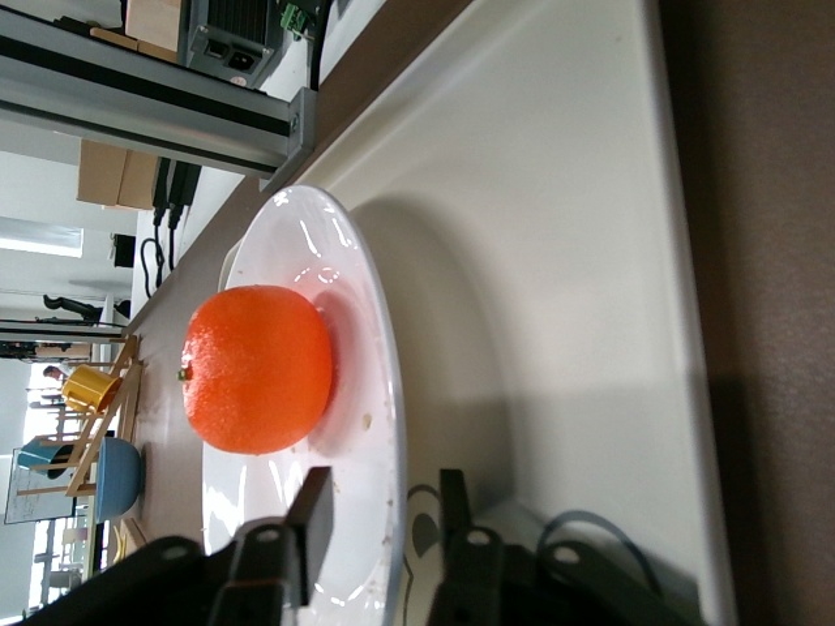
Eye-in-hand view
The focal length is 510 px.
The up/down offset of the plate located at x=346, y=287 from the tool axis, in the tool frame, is 2.6 inches up.
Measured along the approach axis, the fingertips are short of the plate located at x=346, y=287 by 2.3 inches.
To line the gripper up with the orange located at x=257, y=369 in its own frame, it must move 1.4 inches up.
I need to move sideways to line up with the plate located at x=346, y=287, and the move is 0.8 inches left.
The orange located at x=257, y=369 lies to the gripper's left.
